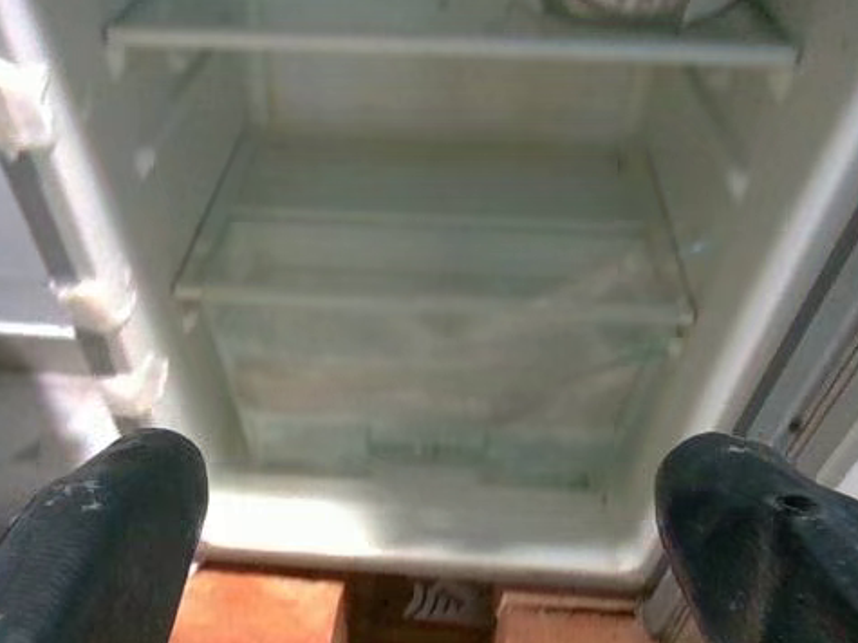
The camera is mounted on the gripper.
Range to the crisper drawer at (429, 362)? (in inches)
Estimated at 22.9 in.
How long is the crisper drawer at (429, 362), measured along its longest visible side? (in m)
Probably 0.338 m.
